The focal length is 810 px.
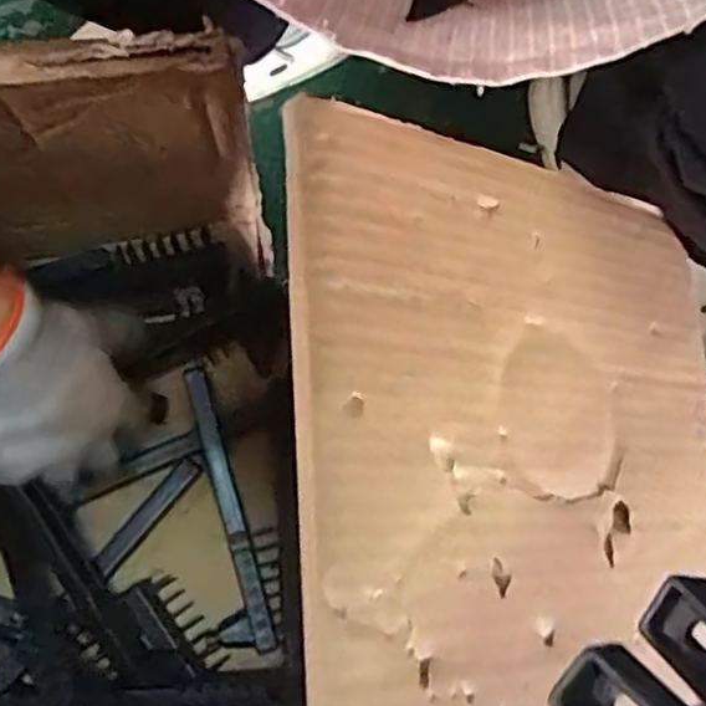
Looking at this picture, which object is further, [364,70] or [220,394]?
[364,70]

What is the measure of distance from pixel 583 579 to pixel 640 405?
88 millimetres

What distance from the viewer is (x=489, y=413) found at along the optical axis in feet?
1.006

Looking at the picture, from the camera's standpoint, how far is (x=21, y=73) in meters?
0.316

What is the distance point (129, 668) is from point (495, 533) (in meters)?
0.300

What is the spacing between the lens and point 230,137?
0.423m

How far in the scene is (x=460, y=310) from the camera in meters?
0.309

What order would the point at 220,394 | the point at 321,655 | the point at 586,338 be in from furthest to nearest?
the point at 220,394 → the point at 586,338 → the point at 321,655

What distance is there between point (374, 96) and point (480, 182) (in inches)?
12.65

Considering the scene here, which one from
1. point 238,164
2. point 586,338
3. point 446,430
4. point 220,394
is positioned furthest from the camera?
point 220,394

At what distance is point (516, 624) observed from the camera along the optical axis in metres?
0.289

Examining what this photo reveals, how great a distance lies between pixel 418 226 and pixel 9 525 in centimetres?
32.7

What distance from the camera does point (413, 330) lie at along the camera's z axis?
0.291m

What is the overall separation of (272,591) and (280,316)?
0.594 ft

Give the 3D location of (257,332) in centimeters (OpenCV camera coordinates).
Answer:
(-6.4, -1.3, 54.1)

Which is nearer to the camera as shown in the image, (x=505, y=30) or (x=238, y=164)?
(x=505, y=30)

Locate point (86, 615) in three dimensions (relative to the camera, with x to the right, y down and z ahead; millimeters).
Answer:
(-165, 162, 491)

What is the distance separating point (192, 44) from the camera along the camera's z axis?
0.320 meters

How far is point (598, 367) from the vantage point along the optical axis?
35.3 cm

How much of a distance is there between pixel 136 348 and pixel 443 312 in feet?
0.844

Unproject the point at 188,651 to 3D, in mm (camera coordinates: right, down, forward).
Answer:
(-101, 183, 489)

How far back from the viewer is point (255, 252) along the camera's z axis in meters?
0.558

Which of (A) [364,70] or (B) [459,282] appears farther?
(A) [364,70]
